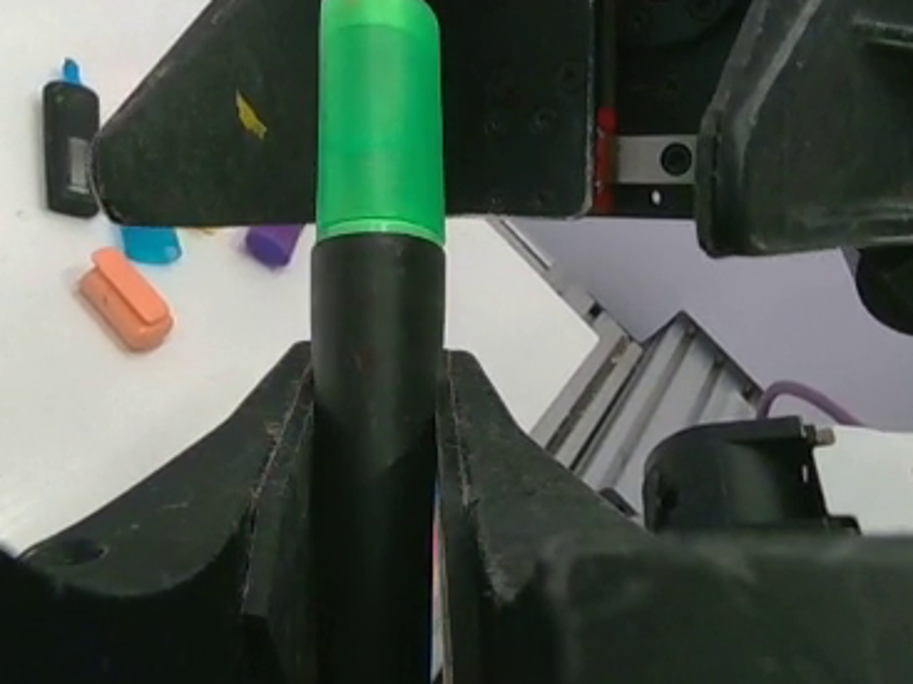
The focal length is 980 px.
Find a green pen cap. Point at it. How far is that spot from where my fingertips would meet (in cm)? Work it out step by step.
Where the fingertips would meet: at (386, 366), depth ~ 14.9 cm
Green pen cap: at (381, 147), depth ~ 11.9 cm
Ahead = object depth - fingertip depth = 11.9 - 14.9 = -3.0 cm
Right of the fingertips ~ 0.1 cm
Down from the fingertips ~ -3.0 cm
Distance = sqrt(ahead**2 + right**2 + down**2) = sqrt((-3.0)**2 + 0.1**2 + (-3.0)**2) = 4.2 cm
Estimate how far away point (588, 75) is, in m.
0.18
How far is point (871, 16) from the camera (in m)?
0.11
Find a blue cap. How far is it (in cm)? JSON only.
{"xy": [155, 247], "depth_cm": 45.1}
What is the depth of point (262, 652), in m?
0.07
